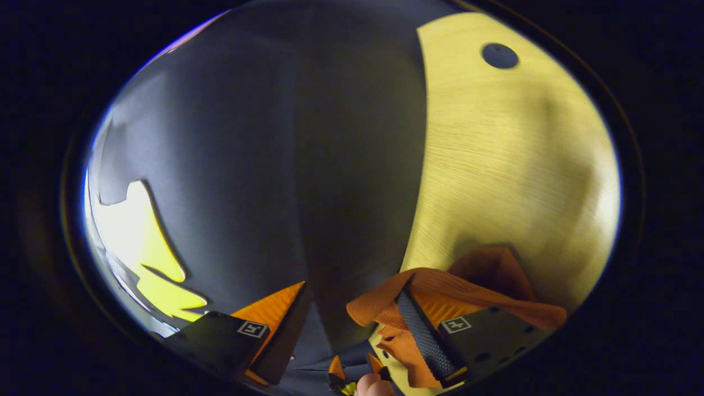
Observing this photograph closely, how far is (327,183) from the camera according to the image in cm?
18.8

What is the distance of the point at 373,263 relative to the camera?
27.4 centimetres

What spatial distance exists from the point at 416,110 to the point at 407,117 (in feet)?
0.089

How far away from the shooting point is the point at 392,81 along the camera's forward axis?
184 millimetres

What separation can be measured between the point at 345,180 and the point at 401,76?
183 millimetres

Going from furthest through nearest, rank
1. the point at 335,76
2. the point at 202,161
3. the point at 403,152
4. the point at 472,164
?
the point at 403,152
the point at 472,164
the point at 335,76
the point at 202,161

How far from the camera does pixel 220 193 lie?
14.0 centimetres

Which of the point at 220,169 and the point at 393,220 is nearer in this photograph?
the point at 220,169

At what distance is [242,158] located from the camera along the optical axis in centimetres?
14.0

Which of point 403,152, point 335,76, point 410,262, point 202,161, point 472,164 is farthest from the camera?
point 410,262

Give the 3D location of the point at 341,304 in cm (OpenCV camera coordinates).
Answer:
(-1.9, 21.6, 27.0)

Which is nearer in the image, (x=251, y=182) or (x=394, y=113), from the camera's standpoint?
(x=251, y=182)

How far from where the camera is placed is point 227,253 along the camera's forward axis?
0.154m

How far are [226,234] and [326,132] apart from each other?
0.157 m

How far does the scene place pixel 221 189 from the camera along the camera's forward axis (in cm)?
13.9

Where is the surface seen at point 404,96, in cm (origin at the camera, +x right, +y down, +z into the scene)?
(7.1, -15.7, 20.2)

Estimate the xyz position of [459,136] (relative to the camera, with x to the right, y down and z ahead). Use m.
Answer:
(0.136, -0.090, 0.187)

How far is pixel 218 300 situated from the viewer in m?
0.159

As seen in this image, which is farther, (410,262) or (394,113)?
(410,262)

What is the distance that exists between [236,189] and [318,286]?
0.599 ft

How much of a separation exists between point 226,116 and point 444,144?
0.262 m

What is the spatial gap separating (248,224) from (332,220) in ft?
0.309

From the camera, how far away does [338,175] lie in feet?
0.628
